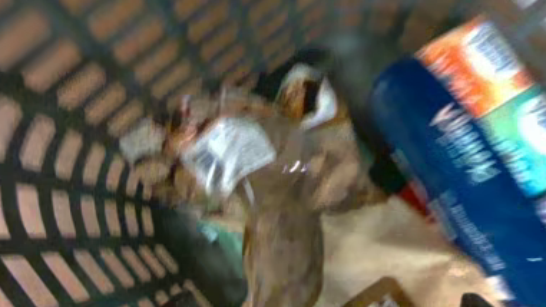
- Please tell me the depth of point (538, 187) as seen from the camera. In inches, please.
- 8.7 in.
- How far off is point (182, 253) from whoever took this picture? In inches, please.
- 12.9 in.
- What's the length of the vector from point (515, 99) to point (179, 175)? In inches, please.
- 7.7 in.
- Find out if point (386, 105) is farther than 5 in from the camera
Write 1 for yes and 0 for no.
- 1
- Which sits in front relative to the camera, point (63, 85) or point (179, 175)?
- Point (63, 85).
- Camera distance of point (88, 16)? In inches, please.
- 7.8 in.
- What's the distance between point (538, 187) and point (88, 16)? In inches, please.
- 8.7 in.
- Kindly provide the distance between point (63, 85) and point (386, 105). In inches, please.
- 6.5 in.
